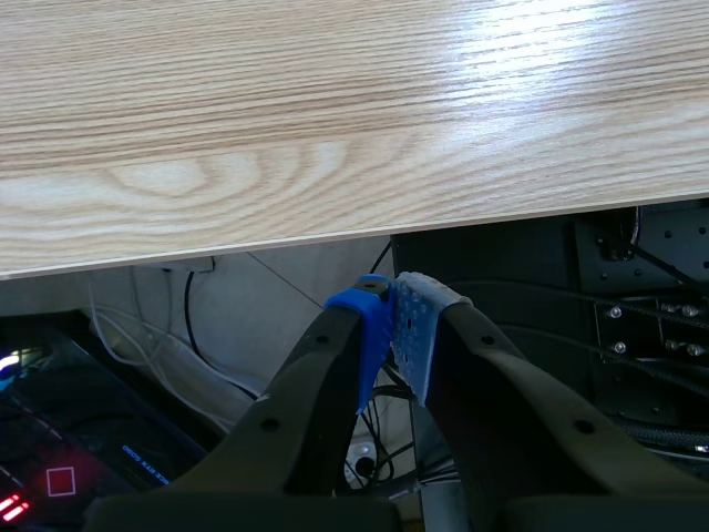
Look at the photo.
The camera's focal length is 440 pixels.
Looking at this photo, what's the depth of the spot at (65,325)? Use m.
0.844 m

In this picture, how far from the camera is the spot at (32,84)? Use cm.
16.1 cm

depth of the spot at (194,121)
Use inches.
6.3 in

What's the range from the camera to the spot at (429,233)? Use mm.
389 mm

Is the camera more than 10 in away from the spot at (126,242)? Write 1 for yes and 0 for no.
0

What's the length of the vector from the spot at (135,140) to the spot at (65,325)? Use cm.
85.4 cm

